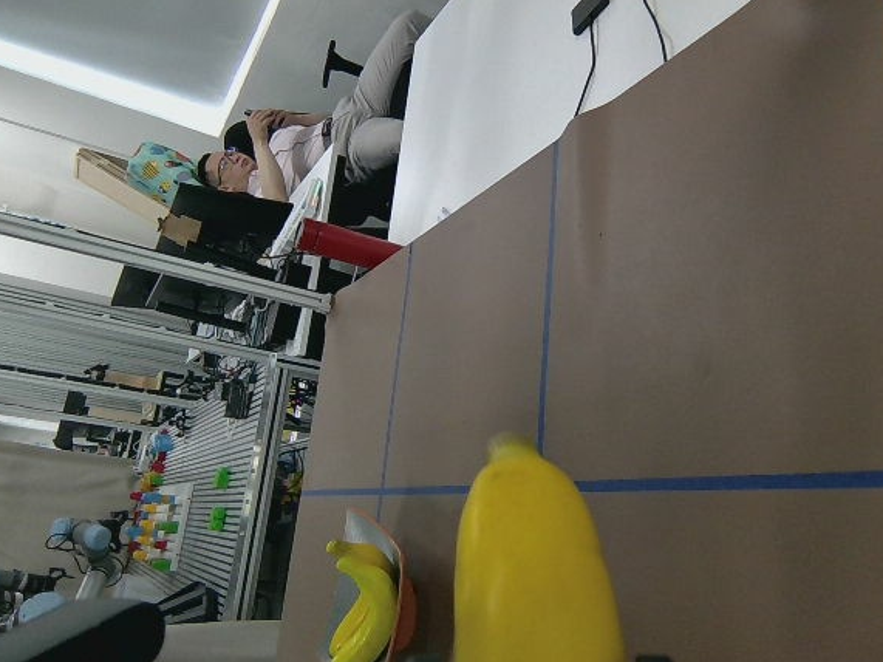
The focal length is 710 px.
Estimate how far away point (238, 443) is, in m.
2.120
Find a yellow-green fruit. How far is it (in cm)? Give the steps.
Location: (534, 600)
Opposite edges: (456, 556), (602, 556)
Apparent size = 602 - 456 = 146 px
Actual size ≈ 3.0 cm
Distance = focal length × actual size / apparent size = 710 × 3.0 / 146 = 14.6 cm
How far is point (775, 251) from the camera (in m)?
0.531
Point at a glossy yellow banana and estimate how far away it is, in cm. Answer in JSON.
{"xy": [362, 647], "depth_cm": 81.5}
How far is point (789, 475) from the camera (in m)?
0.480
